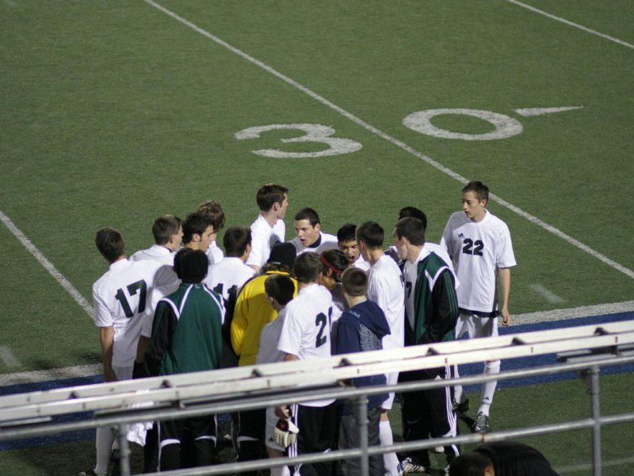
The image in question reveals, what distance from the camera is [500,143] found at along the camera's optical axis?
95.1 feet

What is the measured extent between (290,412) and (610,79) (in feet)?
71.2

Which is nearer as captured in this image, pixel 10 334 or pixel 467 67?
pixel 10 334

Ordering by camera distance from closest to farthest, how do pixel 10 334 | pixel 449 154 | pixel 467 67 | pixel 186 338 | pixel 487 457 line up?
pixel 487 457 → pixel 186 338 → pixel 10 334 → pixel 449 154 → pixel 467 67

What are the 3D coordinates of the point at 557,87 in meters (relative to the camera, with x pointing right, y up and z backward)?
(3.64, 2.27, -32.82)

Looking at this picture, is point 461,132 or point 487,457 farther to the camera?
point 461,132

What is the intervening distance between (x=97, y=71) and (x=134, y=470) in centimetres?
1936

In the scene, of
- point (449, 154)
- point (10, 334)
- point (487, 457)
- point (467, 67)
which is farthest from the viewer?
point (467, 67)

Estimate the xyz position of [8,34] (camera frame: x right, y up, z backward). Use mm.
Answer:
(-5225, 3441, -36678)

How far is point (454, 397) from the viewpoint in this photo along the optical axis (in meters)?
16.5

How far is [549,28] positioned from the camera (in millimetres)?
38101

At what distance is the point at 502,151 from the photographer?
2846 cm

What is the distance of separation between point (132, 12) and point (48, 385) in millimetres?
22036

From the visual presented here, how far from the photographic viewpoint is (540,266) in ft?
73.4

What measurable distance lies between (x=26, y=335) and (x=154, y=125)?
10.8m

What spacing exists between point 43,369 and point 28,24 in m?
20.1

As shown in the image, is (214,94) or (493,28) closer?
(214,94)

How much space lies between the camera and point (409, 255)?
14.6m

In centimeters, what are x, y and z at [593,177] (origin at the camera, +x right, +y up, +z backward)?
(342, 75, -2682)

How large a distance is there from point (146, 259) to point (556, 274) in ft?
26.1

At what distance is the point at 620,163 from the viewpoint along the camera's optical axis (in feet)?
90.5

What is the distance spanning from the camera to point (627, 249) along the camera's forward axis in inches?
908

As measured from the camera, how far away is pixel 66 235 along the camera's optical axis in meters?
23.8
